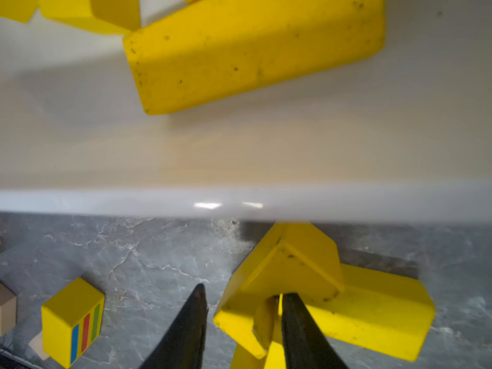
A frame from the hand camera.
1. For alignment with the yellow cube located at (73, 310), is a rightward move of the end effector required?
No.
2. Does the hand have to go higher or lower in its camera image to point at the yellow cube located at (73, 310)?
Down, in its own frame.
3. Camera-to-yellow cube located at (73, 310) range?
The camera is 15.4 cm from the yellow cube located at (73, 310).
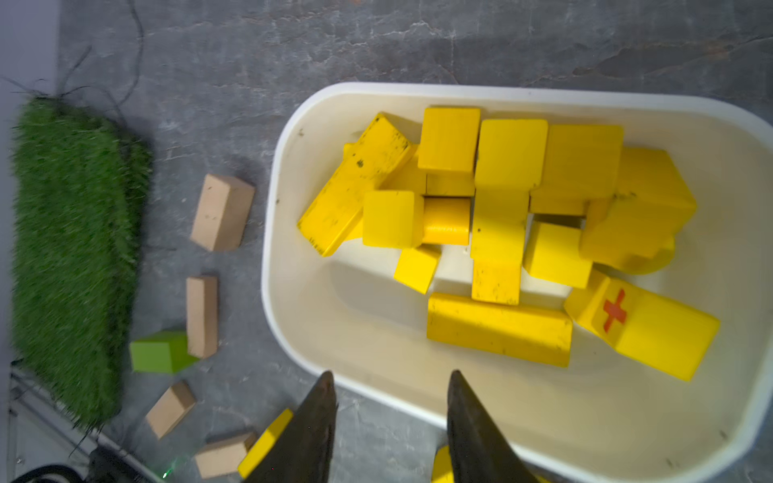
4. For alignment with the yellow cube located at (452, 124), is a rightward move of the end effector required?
Yes.
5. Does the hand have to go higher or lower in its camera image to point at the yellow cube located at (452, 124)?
Up, in its own frame.
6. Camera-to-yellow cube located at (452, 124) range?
The camera is 13.8 cm from the yellow cube located at (452, 124).
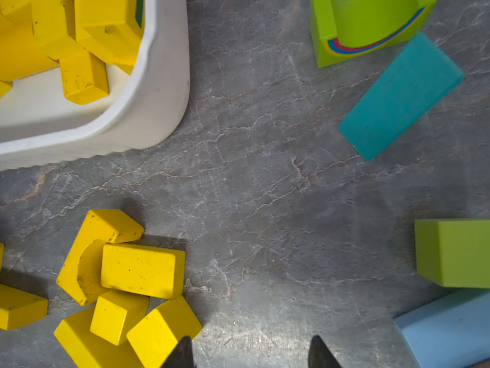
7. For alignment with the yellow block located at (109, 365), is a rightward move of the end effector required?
No.
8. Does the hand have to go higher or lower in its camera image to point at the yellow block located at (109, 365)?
Down, in its own frame.
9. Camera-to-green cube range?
The camera is 11.7 cm from the green cube.
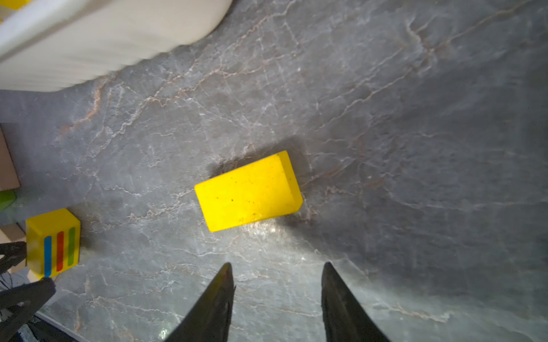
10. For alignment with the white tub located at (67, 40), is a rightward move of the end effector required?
No.
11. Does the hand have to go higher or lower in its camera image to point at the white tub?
Up, in its own frame.
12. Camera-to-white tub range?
The camera is 8.4 cm from the white tub.
